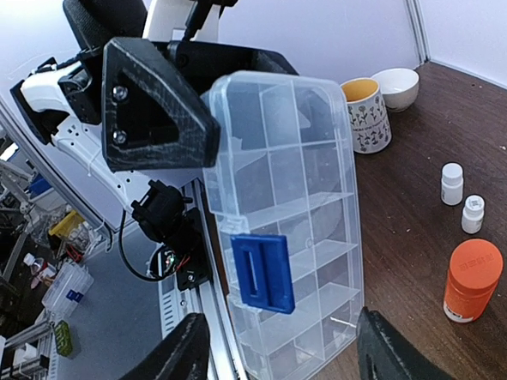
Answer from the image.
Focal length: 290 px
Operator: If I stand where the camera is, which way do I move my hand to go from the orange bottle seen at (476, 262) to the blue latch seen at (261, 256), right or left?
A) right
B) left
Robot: B)
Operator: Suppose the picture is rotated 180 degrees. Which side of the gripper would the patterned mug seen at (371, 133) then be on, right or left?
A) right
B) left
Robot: B)
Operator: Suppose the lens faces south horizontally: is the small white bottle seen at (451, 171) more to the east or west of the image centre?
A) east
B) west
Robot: B)
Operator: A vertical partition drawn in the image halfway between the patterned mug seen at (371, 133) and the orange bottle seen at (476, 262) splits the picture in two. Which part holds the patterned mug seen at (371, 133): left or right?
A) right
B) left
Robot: B)
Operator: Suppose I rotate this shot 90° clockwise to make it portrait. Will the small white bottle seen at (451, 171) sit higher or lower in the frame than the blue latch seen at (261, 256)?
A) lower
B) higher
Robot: A)
